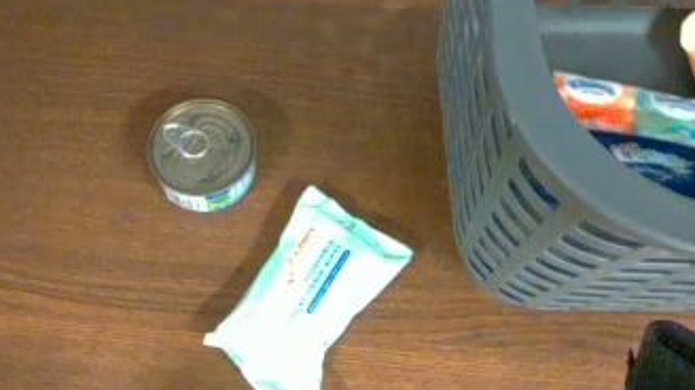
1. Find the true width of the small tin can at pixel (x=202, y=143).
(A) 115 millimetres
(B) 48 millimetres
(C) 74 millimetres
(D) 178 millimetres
C
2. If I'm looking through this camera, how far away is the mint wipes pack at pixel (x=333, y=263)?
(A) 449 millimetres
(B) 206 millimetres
A
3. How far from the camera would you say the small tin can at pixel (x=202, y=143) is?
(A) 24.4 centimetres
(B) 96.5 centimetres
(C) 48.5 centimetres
C
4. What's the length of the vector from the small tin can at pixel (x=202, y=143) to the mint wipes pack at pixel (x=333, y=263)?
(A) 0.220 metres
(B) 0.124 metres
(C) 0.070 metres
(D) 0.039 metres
B
